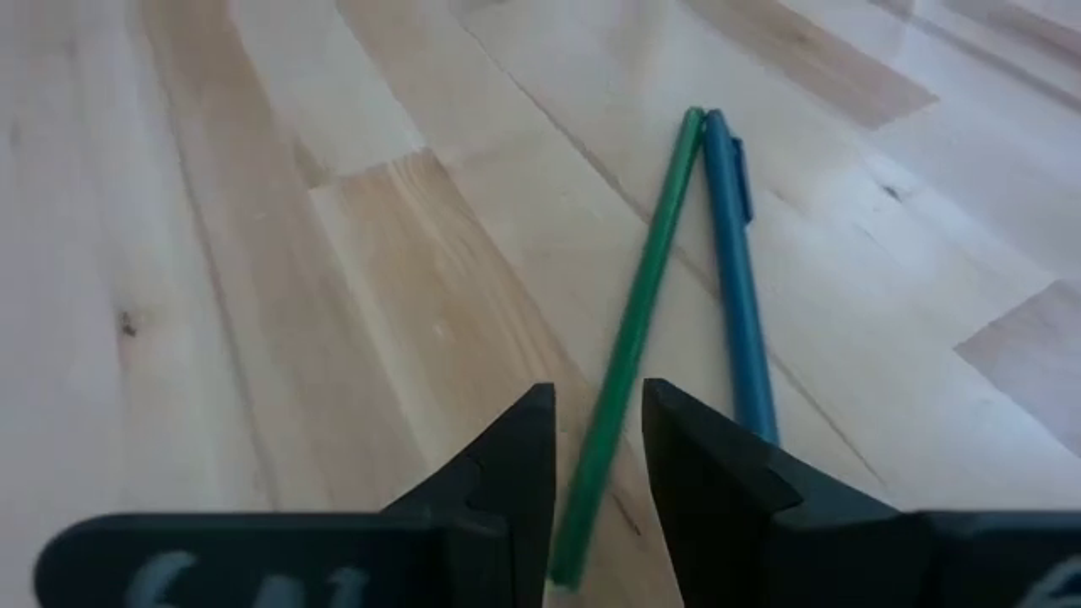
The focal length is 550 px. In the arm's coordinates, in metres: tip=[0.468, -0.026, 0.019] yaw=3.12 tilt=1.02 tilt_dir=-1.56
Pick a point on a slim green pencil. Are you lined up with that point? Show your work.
Slim green pencil: at (610, 411)
Spot straight below the gripper: (595, 448)
Offset right in the picture ≈ 0.005 m
Offset up in the picture ≈ 0.010 m
Picture right, in the arm's axes = (cos(yaw), sin(yaw)) = (cos(3.12), sin(3.12)) = (-1.000, 0.022)
Picture up, in the arm's axes = (-sin(yaw), cos(yaw)) = (-0.022, -1.000)
Move = offset right * picture right + offset up * picture up = 0.005 * (-1.000, 0.022) + 0.010 * (-0.022, -1.000) = (-0.005, -0.010) m
New position = tip + move = (0.468, -0.026) + (-0.005, -0.010) = (0.463, -0.036) m
Distance to move = sqrt((-0.005)^2 + (-0.010)^2) = 0.011 m
Lined up (within 0.02 m)? 0.011 < 0.02, so yes
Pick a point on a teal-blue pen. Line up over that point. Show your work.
Teal-blue pen: at (727, 169)
Spot straight below the gripper: (595, 448)
Offset right in the picture ≈ 0.048 m
Offset up in the picture ≈ 0.092 m
Picture right, in the arm's axes = (cos(yaw), sin(yaw)) = (cos(3.12), sin(3.12)) = (-1.000, 0.022)
Picture up, in the arm's axes = (-sin(yaw), cos(yaw)) = (-0.022, -1.000)
Move = offset right * picture right + offset up * picture up = 0.048 * (-1.000, 0.022) + 0.092 * (-0.022, -1.000) = (-0.050, -0.091) m
New position = tip + move = (0.468, -0.026) + (-0.050, -0.091) = (0.418, -0.117) m
Distance to move = sqrt((-0.050)^2 + (-0.091)^2) = 0.104 m
Already lined up (within 0.02 m)? 0.104 >= 0.02, so no
